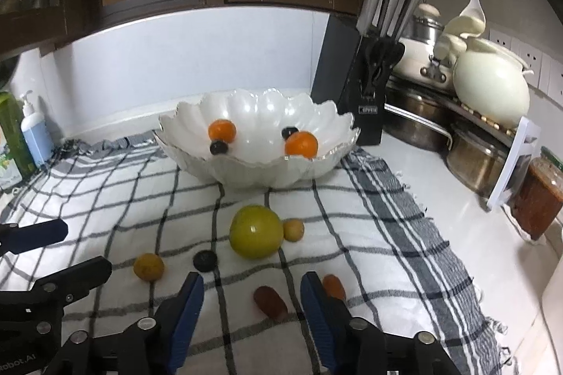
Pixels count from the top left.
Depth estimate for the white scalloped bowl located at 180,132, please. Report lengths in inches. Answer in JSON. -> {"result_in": 13.9}
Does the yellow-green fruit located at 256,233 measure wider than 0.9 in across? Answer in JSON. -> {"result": true}
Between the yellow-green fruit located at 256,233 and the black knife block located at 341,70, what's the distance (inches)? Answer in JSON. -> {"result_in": 12.2}
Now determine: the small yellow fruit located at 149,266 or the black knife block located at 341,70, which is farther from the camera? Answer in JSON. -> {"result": "black knife block"}
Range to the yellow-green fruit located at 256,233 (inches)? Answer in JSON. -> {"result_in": 7.7}
